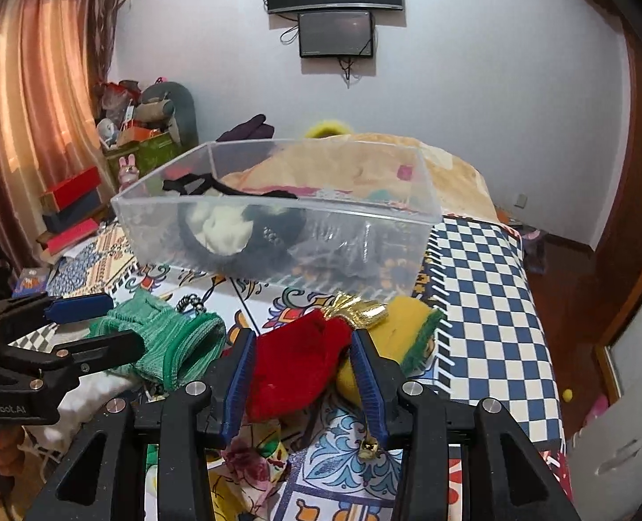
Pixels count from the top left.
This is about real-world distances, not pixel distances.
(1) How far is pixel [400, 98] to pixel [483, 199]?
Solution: Approximately 94 centimetres
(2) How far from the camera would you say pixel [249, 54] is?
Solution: Approximately 124 centimetres
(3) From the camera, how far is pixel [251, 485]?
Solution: Approximately 8 centimetres
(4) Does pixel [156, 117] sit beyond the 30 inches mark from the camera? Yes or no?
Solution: Yes
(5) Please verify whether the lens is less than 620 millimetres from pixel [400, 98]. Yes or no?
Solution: No
